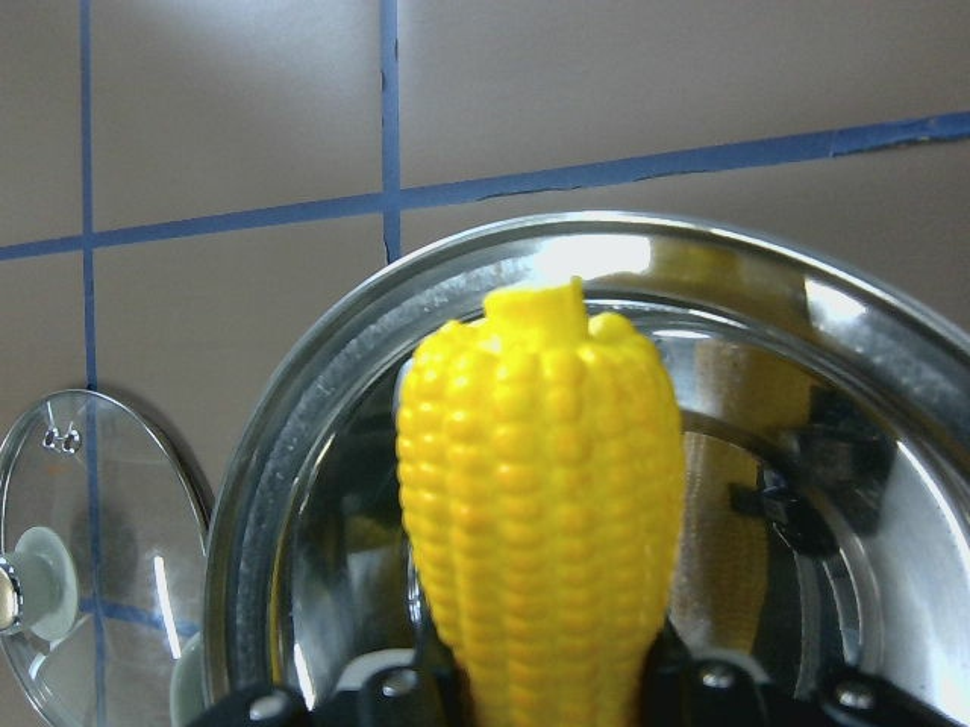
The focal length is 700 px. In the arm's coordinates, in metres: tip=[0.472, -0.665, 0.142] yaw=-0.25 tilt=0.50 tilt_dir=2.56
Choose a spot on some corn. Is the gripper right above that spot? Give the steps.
Corn: pixel (537, 500)
Spot straight below the gripper: (540, 618)
Offset right in the image ≈ 0.017 m
Offset up in the image ≈ 0.033 m
Image right, in the arm's axes = (cos(yaw), sin(yaw)) = (cos(-0.25), sin(-0.25)) = (0.969, -0.247)
Image up, in the arm's axes = (-sin(yaw), cos(yaw)) = (0.247, 0.969)
Move = offset right × image right + offset up × image up = 0.017 × (0.969, -0.247) + 0.033 × (0.247, 0.969) = (0.025, 0.028) m
New position = tip + move = (0.472, -0.665) + (0.025, 0.028) = (0.497, -0.637) m
Length of the move = √(0.025² + 0.028²) = 0.038 m
Lined up (within 0.02 m)? 0.038 ≥ 0.02, so no
